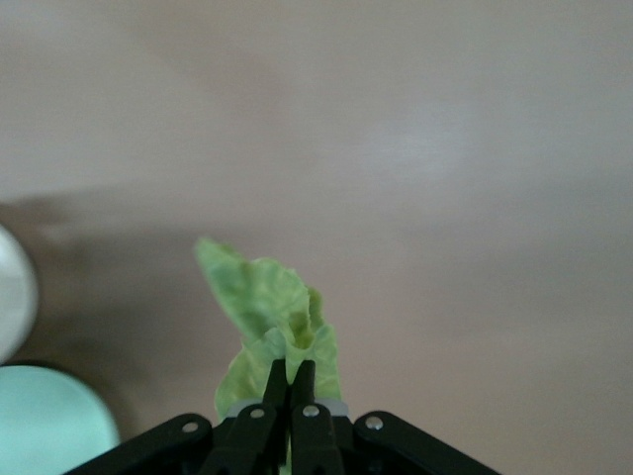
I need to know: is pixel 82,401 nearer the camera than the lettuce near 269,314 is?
nope
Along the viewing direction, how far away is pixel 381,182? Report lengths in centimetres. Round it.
44
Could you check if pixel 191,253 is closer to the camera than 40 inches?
yep
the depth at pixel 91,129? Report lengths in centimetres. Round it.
41
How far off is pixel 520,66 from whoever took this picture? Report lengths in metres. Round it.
0.44
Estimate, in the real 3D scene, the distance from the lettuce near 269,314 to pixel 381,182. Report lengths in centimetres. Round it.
32
